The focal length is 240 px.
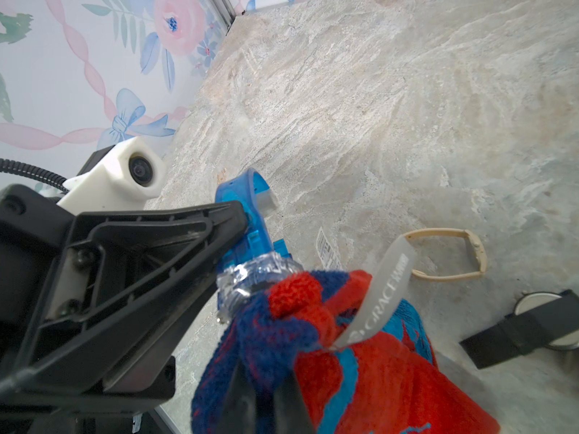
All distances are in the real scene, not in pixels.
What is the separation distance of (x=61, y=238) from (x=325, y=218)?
0.263 meters

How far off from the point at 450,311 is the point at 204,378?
0.244 metres

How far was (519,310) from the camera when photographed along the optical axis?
0.222 metres

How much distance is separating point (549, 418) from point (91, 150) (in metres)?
0.697

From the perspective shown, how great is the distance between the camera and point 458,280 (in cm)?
23.8

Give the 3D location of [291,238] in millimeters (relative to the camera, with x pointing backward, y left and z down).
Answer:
(-326, -1, 27)

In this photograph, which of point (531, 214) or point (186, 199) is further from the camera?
point (186, 199)

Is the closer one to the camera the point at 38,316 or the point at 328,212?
the point at 38,316

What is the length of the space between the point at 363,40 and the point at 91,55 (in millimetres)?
487

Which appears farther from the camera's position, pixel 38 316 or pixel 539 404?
pixel 539 404

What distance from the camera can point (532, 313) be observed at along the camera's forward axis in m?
0.192

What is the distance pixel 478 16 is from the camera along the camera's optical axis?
1.106 ft

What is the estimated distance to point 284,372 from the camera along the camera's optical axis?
6.9 cm

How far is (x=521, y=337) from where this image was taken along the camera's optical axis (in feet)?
0.618

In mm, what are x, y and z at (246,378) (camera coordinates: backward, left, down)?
(-69, 13, 43)

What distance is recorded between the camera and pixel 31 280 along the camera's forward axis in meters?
0.084

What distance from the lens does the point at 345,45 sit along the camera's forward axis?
1.360 feet

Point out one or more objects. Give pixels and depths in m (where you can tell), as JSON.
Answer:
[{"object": "black-strapped watch", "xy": [532, 331], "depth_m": 0.187}, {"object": "watch dial", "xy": [258, 272], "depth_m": 0.084}, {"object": "red-and-blue cloth", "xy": [372, 357]}, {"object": "beige watch", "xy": [446, 255], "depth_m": 0.256}]
